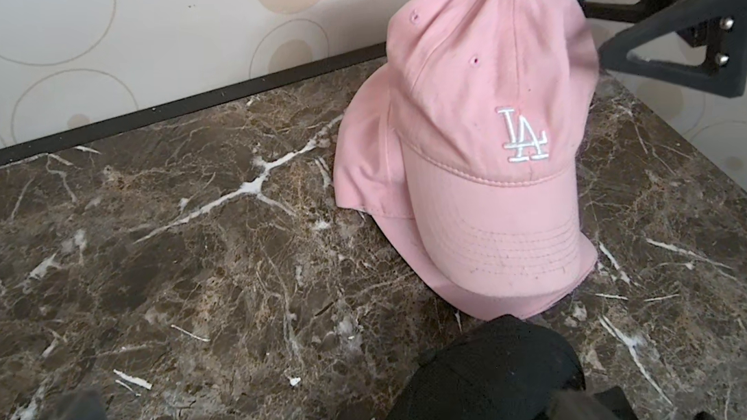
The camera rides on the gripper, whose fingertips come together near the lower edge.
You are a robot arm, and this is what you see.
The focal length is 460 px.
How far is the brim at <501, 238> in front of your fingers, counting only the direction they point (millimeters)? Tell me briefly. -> 207 mm forward.
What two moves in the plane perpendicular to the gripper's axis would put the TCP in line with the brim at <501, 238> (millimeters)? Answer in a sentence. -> You'd move 127 mm to the right and 114 mm down.
